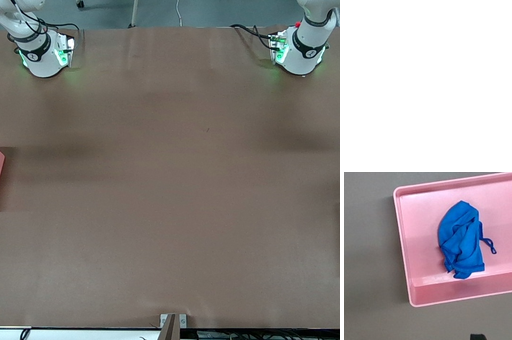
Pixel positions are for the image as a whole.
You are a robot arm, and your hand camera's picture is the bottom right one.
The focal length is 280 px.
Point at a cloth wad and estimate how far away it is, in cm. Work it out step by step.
Position in the image: (462, 240)
Endpoints: (448, 210), (476, 272)
Apparent size = sqrt((476 - 448)^2 + (272 - 210)^2) = 68 px
True size ≈ 15.0 cm
Depth = focal length * true size / apparent size = 280 * 15.0 / 68 = 61.8 cm
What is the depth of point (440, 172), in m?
0.615
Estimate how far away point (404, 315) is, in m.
0.662
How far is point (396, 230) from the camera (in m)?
0.632
